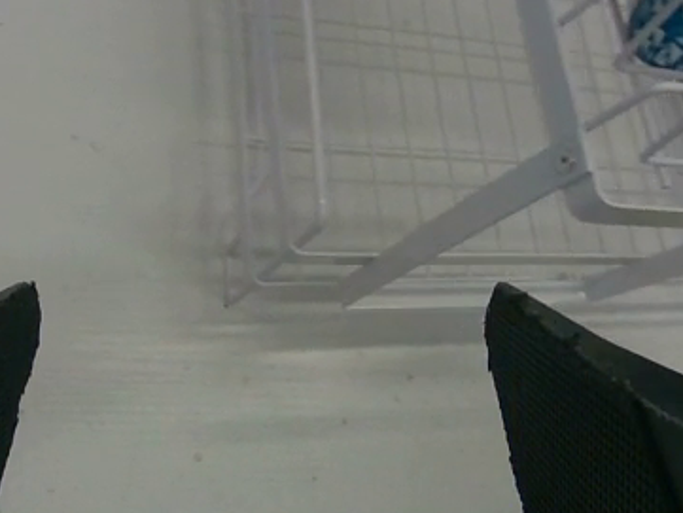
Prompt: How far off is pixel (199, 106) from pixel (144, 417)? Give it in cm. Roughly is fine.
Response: 19cm

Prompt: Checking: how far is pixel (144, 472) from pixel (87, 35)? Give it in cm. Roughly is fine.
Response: 26cm

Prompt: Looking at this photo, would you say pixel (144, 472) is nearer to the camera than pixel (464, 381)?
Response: yes

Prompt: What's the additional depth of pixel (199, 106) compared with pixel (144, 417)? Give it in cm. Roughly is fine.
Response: 6cm

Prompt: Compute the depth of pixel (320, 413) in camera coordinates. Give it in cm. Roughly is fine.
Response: 42cm

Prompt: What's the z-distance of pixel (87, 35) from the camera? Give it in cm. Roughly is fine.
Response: 43cm

